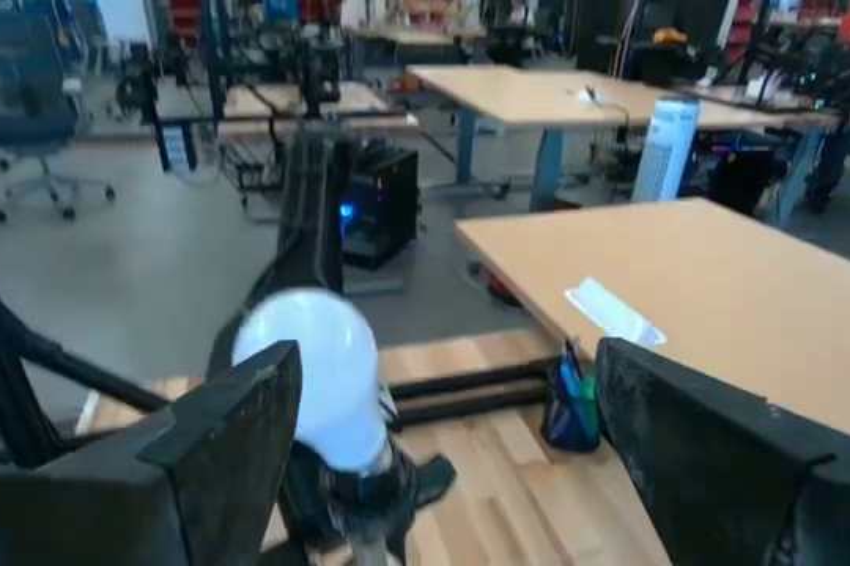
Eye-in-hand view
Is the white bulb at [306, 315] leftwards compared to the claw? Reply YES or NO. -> YES
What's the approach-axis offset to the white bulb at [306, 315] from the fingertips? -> Along the tool axis, the white bulb at [306, 315] sits beyond the tool tip by 3.6 in.
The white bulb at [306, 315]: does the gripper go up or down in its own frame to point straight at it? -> In the end effector's frame, pointing straight at the white bulb at [306, 315] requires the gripper to move down.
